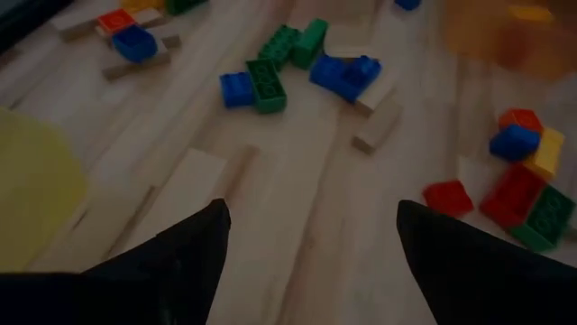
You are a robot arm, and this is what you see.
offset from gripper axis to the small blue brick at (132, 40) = left 18.0 centimeters, then up 7.6 centimeters
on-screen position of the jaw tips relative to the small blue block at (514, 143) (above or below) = below
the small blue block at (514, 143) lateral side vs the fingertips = right
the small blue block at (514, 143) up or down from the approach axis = down
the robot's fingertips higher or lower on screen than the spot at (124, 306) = higher
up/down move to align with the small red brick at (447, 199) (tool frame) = down 6.9 centimeters
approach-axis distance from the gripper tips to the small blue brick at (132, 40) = 24.1 centimeters
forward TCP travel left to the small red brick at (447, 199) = 15.3 centimeters
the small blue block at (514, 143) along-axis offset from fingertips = 20.6 centimeters
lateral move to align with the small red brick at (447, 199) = right 13.9 centimeters
